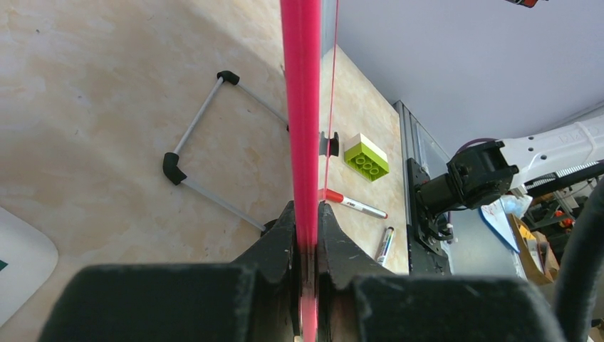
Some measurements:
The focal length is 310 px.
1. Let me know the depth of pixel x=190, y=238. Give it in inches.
That's 9 inches.
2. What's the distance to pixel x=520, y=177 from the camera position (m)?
Pixel x=520, y=177 sits about 0.45 meters away.
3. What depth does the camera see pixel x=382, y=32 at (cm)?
It's roughly 67 centimeters from the lens.
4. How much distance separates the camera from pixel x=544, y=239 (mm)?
Close to 3154 millimeters.
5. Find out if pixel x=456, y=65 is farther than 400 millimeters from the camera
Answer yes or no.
yes
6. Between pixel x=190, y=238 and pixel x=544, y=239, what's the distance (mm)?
My estimate is 3936 millimeters.
